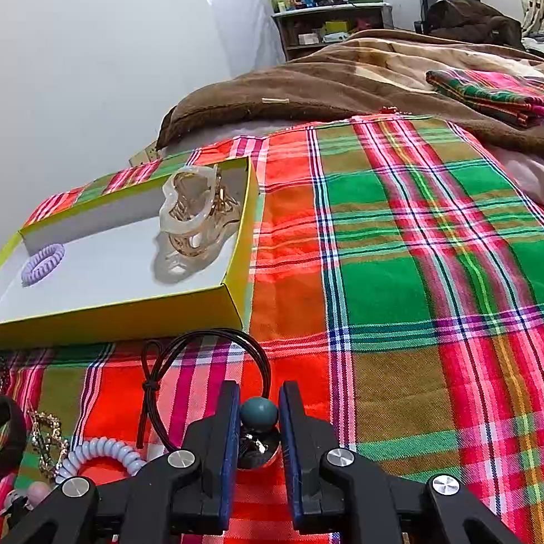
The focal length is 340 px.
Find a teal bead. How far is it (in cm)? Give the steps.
Location: (257, 414)
Edges: (258, 396), (258, 432)
Size in the image = 432 - 396 = 36 px
Physical size ≈ 1.2 cm
Distance = focal length * physical size / size in the image = 340 * 1.2 / 36 = 11.3 cm
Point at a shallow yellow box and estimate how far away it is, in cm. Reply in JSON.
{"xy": [114, 285], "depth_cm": 23.8}
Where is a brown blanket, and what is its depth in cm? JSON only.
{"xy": [375, 71], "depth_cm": 56.0}
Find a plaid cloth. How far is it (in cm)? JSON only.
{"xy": [430, 315], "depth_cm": 15.5}
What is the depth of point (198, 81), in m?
1.300
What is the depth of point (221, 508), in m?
0.067
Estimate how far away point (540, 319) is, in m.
0.134
